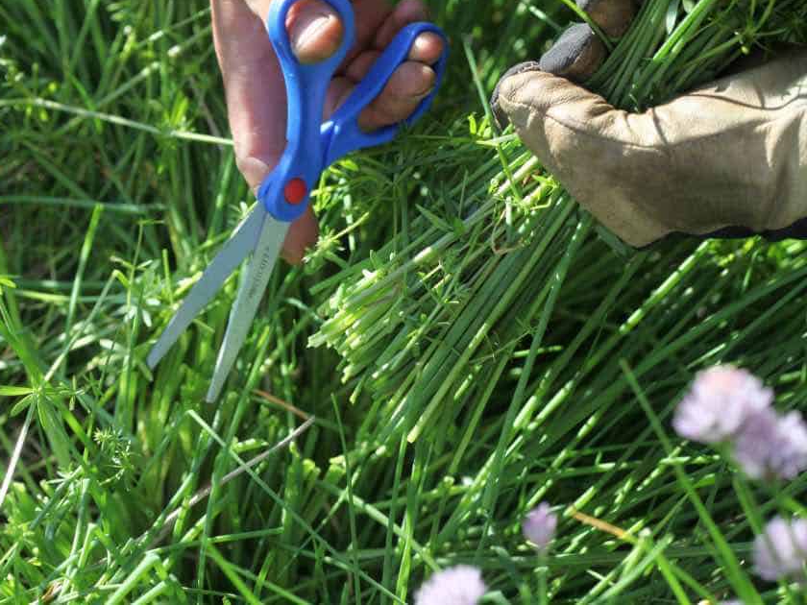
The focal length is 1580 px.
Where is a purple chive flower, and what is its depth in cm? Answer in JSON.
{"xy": [720, 404], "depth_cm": 50.5}
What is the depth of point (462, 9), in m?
0.868
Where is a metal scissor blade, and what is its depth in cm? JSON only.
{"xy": [249, 297], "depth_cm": 72.9}
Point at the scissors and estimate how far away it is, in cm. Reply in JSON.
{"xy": [295, 164], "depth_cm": 71.8}
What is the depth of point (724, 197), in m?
0.666
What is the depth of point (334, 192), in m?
0.794
